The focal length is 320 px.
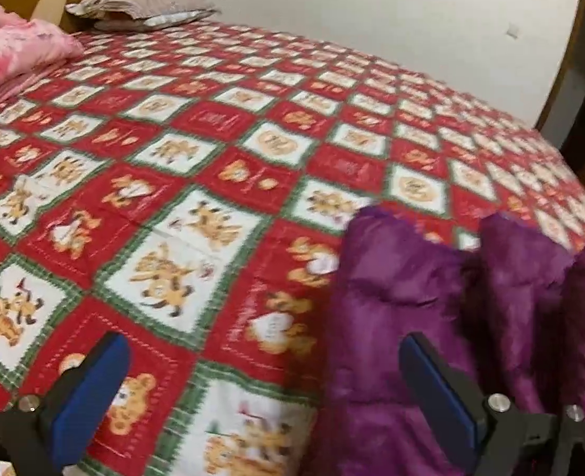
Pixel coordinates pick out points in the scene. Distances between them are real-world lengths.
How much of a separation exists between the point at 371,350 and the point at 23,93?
75.0 cm

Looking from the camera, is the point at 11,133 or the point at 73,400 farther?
the point at 11,133

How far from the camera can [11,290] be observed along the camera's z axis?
17.5cm

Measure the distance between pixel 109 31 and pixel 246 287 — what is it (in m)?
1.199

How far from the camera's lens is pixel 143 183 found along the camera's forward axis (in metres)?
0.303

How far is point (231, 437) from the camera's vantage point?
16.0 cm

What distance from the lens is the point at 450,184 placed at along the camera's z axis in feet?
1.404

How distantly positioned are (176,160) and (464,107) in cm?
93.7

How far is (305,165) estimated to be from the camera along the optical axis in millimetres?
395

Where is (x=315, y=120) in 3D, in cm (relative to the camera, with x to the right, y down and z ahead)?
(3.9, -18.9, 49.6)

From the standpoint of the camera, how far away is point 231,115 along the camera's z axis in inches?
17.33

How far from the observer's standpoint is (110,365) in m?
0.088

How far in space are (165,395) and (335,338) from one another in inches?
4.24

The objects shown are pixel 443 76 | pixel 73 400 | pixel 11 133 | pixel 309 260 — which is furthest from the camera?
pixel 443 76

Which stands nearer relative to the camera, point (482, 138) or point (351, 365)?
point (351, 365)

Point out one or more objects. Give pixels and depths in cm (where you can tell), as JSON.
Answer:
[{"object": "grey pillow", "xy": [145, 6], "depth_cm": 83.8}, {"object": "quilt", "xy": [113, 198], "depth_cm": 27.6}, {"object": "jacket", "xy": [454, 331]}]

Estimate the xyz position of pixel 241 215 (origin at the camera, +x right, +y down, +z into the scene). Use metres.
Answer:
(-0.049, -0.022, 0.305)

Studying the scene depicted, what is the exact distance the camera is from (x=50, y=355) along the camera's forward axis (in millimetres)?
155
